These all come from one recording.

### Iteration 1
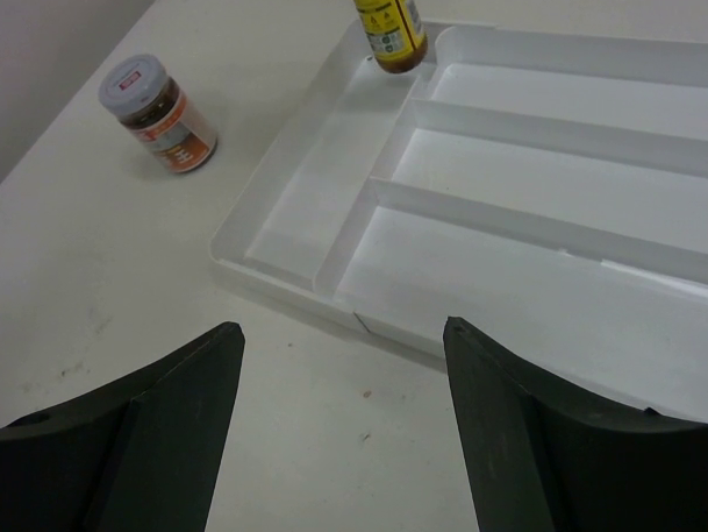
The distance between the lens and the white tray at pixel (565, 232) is 29.9 centimetres.
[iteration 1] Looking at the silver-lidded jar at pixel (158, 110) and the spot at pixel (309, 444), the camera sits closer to the spot at pixel (309, 444).

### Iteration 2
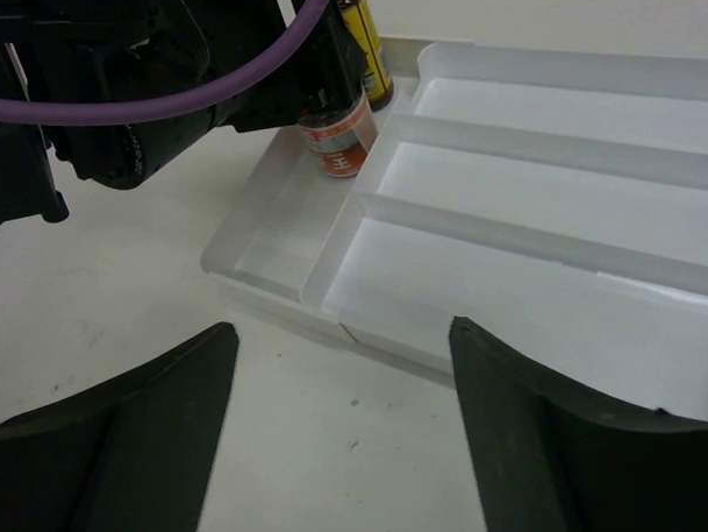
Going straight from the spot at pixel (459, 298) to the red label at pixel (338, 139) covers 15.4 centimetres.
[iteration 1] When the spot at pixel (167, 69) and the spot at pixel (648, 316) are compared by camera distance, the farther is the spot at pixel (167, 69).
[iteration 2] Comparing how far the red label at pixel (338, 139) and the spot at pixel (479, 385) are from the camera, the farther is the red label at pixel (338, 139).

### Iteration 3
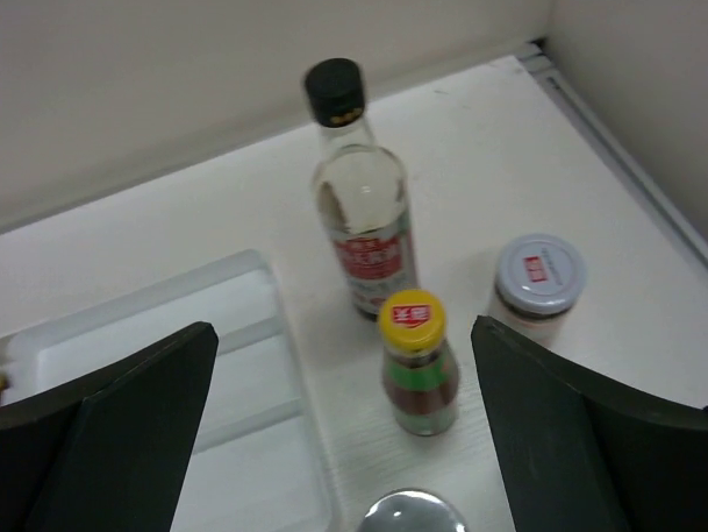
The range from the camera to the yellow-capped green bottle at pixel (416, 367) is 23.7 centimetres.

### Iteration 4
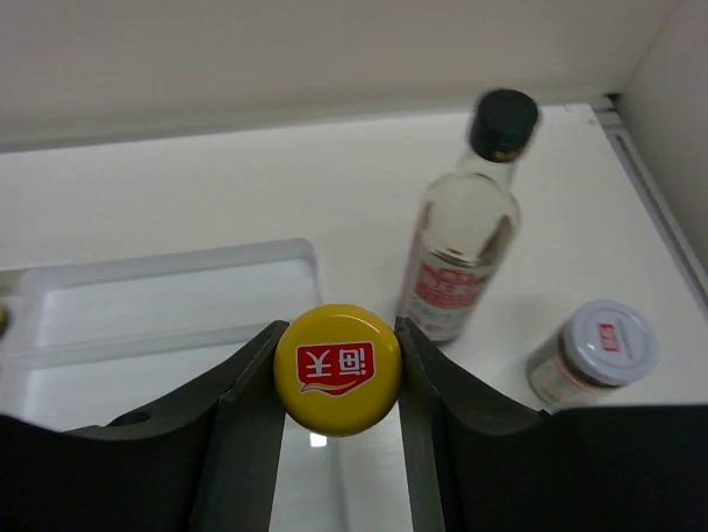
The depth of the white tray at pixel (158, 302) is 43.5 centimetres.
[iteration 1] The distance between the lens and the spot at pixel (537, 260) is 31.1 centimetres.
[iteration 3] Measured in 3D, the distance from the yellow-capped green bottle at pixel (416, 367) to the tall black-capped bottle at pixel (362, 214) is 10.6 centimetres.
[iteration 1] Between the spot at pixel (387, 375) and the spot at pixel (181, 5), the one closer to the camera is the spot at pixel (387, 375).
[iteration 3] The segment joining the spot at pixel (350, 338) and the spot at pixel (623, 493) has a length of 36.8 centimetres.
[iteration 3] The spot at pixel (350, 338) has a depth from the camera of 42.8 centimetres.
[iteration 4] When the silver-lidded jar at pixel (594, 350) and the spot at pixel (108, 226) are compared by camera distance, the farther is the spot at pixel (108, 226).
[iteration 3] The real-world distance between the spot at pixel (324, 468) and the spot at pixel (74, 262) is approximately 38.4 centimetres.
